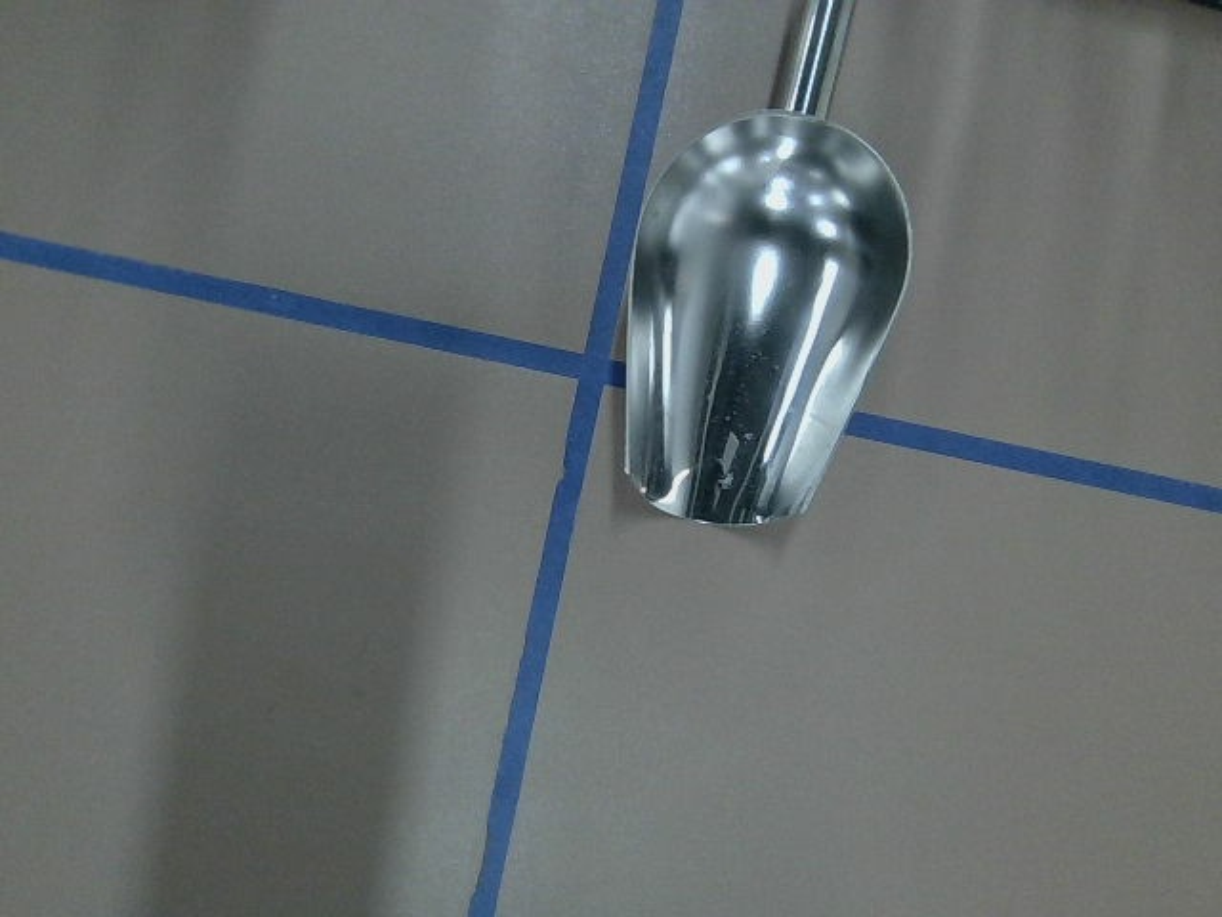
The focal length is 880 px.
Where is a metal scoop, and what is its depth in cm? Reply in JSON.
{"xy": [770, 262], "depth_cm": 30.7}
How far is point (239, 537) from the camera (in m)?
0.329
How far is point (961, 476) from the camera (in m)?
0.348
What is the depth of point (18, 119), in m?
0.325
